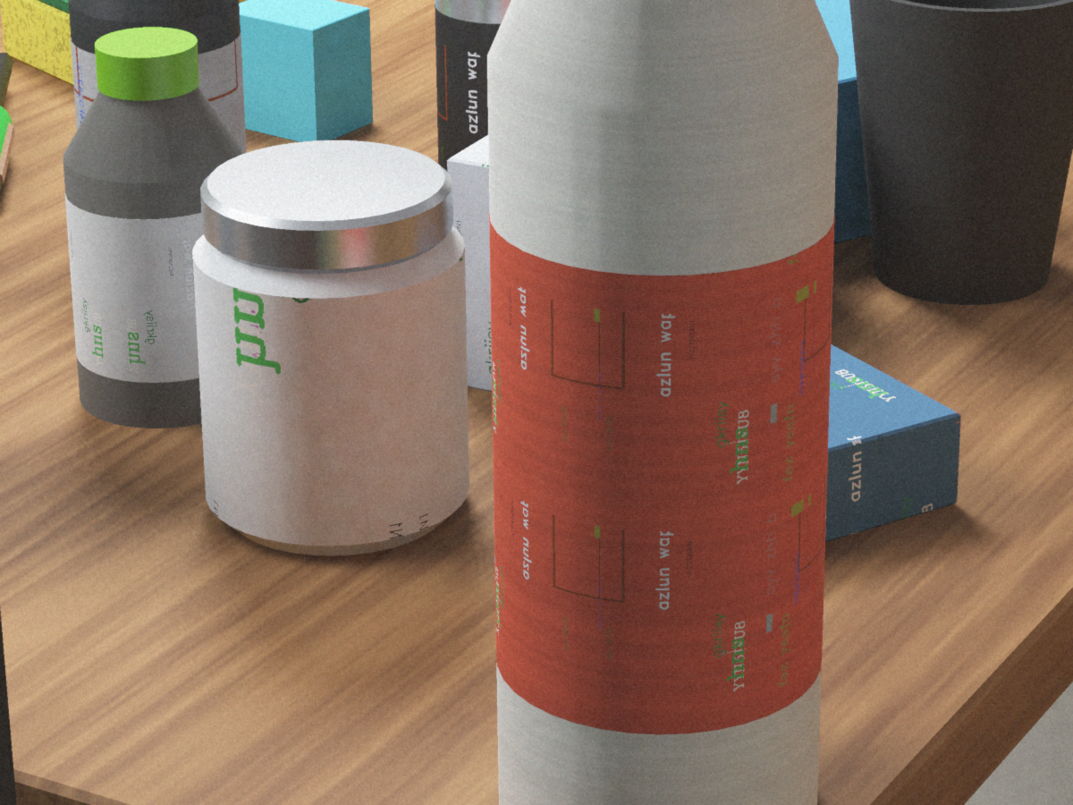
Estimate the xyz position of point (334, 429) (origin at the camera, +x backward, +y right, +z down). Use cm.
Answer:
(-89.5, -5.4, 0.7)

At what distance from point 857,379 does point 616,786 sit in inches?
9.32

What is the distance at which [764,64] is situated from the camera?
27.13 inches

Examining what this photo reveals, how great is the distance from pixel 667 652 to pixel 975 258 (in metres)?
0.372

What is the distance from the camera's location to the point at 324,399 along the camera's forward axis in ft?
2.923

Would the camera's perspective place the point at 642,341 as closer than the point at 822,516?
Yes

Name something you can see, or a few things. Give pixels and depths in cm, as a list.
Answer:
- block [306,68]: 122.1 cm
- bottle [140,227]: 97.1 cm

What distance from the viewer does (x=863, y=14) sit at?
1056 millimetres

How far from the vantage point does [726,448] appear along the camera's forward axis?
2.349ft

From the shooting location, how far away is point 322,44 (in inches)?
48.01

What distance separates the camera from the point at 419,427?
905 millimetres

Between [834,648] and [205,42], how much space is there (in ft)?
1.128

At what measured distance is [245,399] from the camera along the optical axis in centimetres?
89.9

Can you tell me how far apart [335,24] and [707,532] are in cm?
53.9

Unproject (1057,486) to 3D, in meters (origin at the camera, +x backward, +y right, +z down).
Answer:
(-0.954, 0.150, 0.024)

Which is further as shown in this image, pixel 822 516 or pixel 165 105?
pixel 165 105

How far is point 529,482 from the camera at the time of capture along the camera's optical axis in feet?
2.402

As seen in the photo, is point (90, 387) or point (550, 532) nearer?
point (550, 532)
